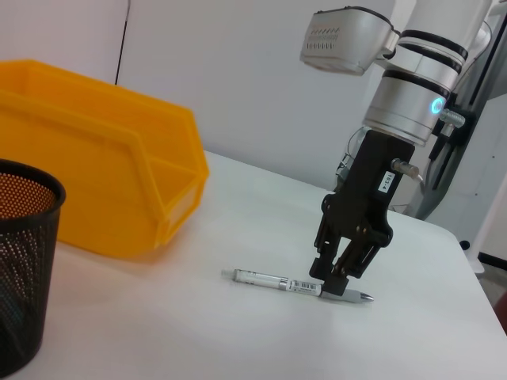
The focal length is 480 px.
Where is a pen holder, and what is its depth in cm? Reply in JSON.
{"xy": [19, 262], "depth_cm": 25.6}
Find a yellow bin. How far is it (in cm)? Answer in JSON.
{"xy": [95, 173], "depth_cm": 38.3}
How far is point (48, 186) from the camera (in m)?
0.29
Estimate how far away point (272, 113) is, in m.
0.79
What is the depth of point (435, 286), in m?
0.54
